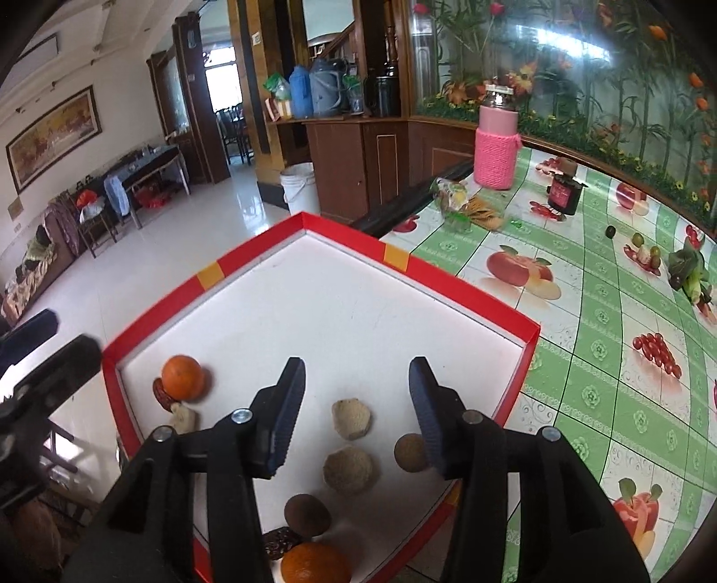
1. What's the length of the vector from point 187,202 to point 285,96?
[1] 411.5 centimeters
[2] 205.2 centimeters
[2]
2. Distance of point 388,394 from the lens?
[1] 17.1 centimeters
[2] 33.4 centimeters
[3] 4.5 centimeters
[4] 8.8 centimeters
[1]
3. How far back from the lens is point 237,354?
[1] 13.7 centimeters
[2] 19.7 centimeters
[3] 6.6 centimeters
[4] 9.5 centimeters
[2]
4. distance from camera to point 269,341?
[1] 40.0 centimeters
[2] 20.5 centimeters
[2]
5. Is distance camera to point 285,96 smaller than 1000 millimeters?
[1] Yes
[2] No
[2]
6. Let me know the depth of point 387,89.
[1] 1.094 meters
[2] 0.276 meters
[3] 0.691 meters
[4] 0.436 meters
[1]
